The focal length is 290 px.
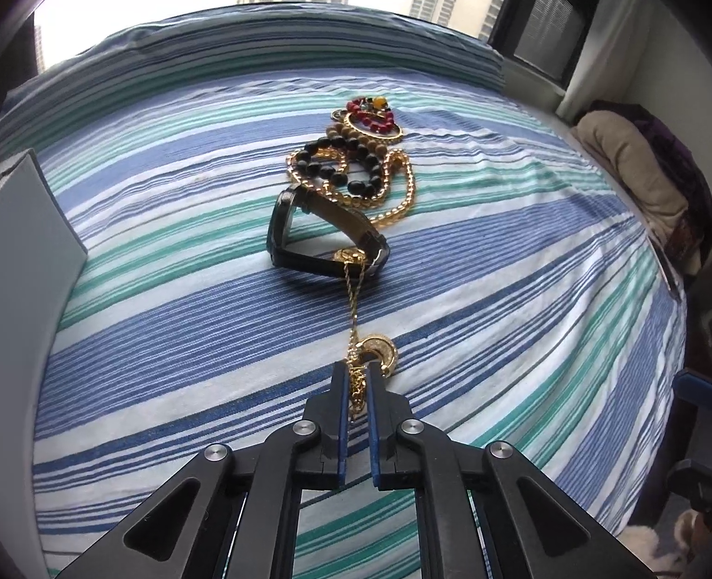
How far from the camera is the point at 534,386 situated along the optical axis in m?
0.151

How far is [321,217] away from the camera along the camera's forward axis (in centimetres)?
17.6

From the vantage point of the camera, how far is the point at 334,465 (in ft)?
0.223

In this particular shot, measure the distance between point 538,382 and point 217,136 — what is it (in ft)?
1.130

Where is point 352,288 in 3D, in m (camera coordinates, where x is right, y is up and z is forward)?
(-0.002, 0.001, 0.166)

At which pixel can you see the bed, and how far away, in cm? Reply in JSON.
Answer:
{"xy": [496, 315], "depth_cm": 17.5}

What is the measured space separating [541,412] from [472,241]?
0.136m

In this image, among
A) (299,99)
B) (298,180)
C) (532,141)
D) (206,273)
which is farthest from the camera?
(532,141)

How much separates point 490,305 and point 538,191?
0.216 m

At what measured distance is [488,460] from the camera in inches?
2.45

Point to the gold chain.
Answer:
[353,310]

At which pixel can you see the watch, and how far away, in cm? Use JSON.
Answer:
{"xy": [327, 243], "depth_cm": 18.2}

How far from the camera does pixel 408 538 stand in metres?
0.097

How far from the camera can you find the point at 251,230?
176 millimetres

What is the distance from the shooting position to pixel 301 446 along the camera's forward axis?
0.233 feet

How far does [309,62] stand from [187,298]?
0.479 m

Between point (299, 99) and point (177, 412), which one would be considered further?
point (299, 99)

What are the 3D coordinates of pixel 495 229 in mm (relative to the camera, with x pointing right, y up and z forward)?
(122, 53, 226)

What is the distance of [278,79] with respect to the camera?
337 mm

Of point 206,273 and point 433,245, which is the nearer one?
point 206,273
